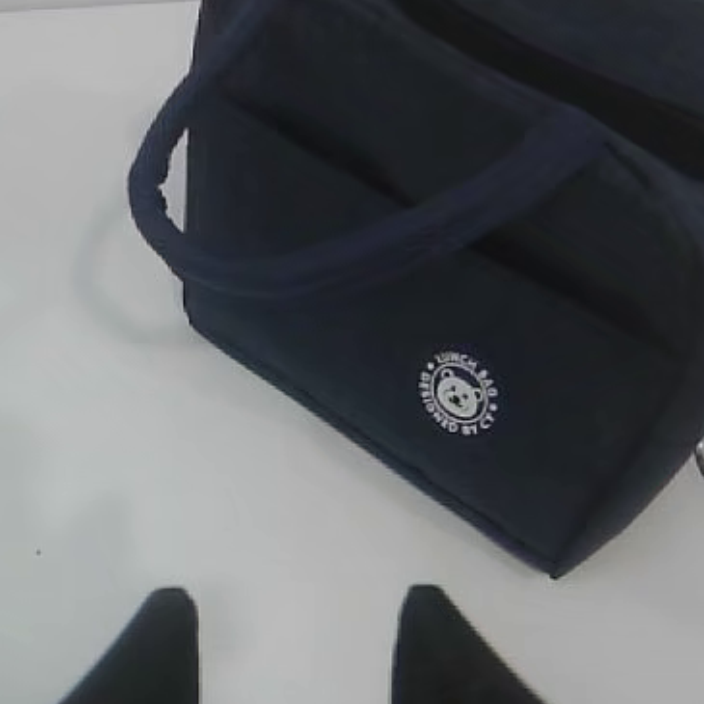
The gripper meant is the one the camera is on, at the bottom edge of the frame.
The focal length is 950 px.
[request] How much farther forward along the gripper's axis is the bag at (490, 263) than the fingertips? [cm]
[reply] Around 22.9 centimetres
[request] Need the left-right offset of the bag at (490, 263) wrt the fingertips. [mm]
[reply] Right: 70 millimetres
